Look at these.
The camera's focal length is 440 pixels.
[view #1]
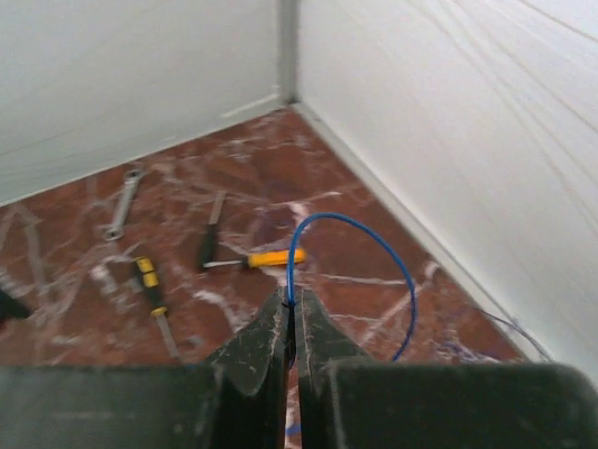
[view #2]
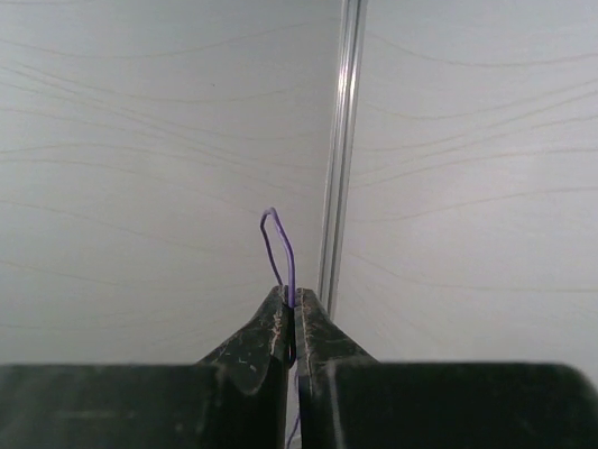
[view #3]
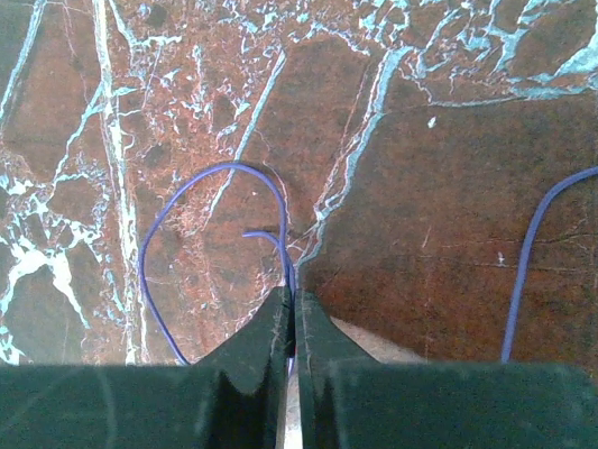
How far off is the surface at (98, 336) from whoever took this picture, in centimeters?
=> Approximately 21.4 cm.
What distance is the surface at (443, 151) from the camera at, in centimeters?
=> Roughly 12.7 cm.
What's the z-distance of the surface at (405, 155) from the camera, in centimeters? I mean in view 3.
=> Maybe 13.2 cm.
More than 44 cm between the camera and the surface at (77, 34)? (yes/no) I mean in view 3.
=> no
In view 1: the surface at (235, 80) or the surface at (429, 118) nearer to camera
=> the surface at (429, 118)
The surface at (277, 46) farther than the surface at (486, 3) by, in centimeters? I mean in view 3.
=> Depth difference is 3.2 cm.
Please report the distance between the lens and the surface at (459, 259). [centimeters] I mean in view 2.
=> Close to 62.4 cm.
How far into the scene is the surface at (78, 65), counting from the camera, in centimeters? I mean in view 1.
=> It's roughly 62.9 cm from the lens.
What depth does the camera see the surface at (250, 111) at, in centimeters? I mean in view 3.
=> The surface at (250, 111) sits about 15.8 cm away.
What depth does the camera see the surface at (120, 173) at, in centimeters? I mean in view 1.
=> 70.2 cm.
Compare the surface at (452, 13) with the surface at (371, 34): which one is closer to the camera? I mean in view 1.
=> That's the surface at (452, 13).
